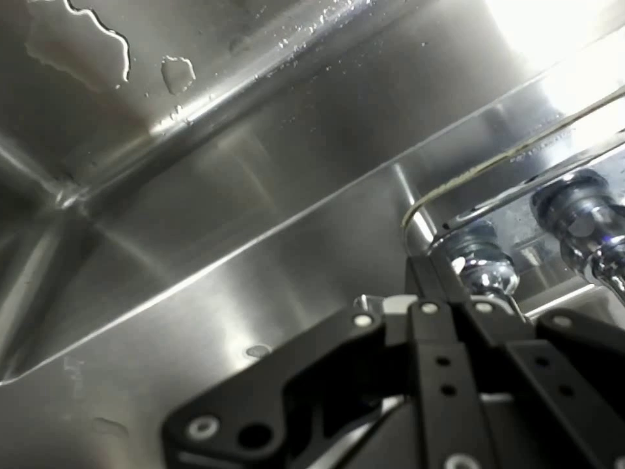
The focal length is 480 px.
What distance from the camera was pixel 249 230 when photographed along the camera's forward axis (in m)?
0.223

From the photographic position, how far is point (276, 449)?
0.286 feet

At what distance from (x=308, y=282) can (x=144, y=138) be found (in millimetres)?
189

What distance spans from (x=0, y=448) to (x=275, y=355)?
28.0 centimetres

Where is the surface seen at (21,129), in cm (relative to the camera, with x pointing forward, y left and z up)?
(33.9, 19.8, 7.2)

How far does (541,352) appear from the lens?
0.322 feet

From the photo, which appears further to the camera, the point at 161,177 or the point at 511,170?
the point at 161,177

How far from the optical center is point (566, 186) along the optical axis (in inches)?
7.53

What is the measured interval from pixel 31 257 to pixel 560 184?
12.16 inches

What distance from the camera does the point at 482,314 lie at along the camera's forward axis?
0.123m

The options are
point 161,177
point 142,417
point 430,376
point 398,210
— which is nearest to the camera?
point 430,376

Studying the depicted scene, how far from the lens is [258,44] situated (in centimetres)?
31.4

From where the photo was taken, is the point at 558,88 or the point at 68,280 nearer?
the point at 558,88

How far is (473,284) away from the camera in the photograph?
0.186 m

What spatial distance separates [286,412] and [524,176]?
149mm

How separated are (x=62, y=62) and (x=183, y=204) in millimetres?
129

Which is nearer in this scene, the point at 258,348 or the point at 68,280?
the point at 258,348

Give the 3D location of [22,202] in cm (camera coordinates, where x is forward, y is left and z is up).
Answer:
(34.5, 20.1, 2.2)

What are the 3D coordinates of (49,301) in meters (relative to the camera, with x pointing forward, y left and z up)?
(0.290, 0.154, -0.039)

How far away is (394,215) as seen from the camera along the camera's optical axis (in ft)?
0.685

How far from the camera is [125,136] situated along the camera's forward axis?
13.63 inches

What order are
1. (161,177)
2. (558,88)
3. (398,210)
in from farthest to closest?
(161,177), (398,210), (558,88)

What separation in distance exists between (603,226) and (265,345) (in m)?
0.168
